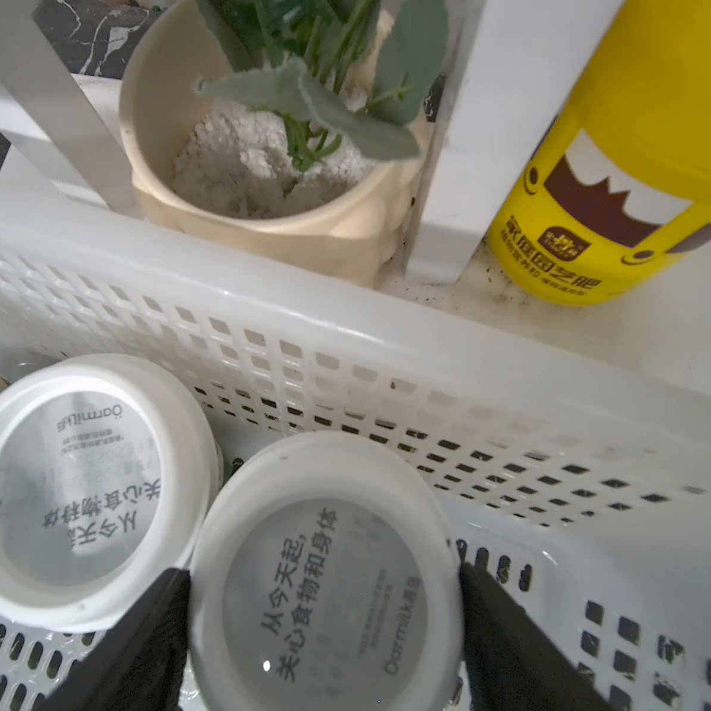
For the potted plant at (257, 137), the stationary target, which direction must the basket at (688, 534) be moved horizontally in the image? Left
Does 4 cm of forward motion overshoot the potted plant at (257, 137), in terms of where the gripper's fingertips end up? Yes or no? No
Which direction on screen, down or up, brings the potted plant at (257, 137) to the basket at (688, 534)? Down
